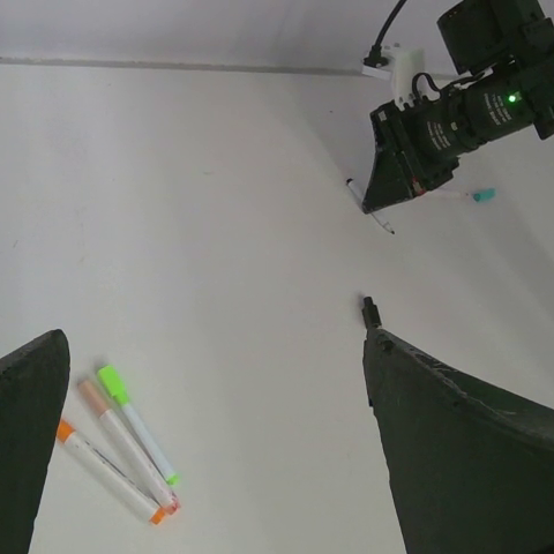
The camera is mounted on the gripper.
| gap fingertips the green-tipped white pen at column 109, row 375 | 27 cm |
